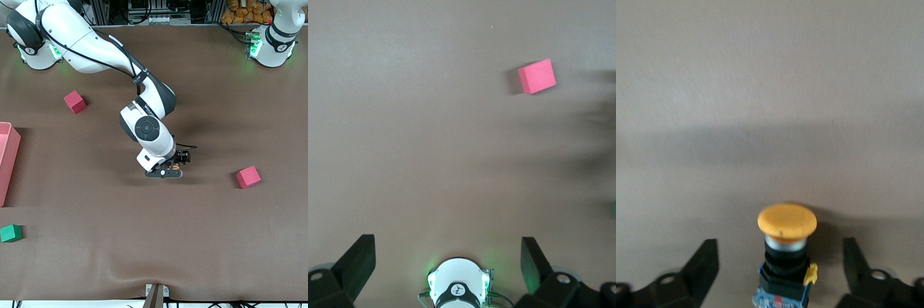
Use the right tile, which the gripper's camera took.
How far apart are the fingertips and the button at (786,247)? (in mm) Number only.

16

